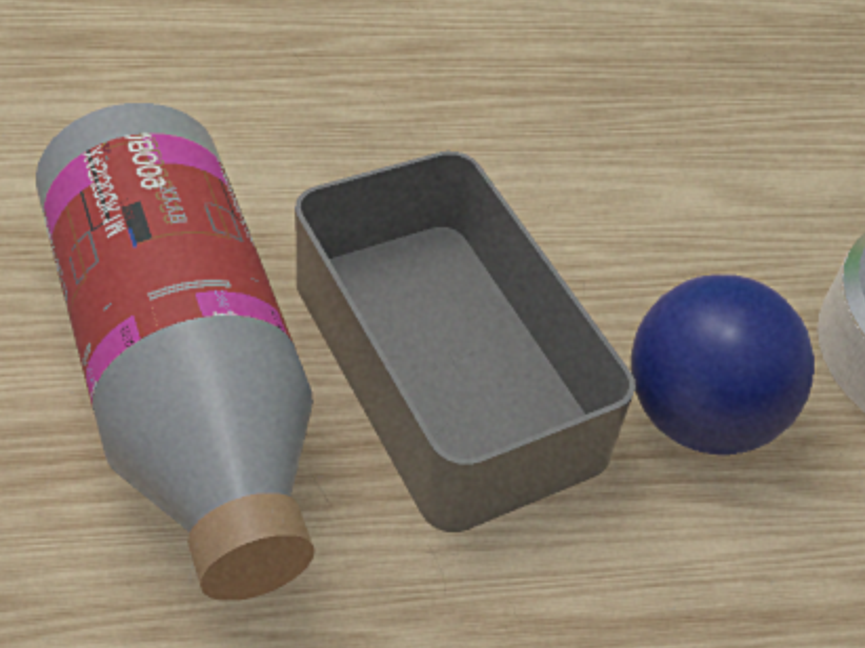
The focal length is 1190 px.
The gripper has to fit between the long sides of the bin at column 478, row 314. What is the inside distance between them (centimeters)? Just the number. 6.3
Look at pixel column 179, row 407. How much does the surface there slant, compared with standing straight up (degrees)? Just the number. 55
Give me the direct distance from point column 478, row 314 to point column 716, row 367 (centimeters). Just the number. 9.5
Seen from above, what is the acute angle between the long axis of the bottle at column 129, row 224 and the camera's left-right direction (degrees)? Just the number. 69
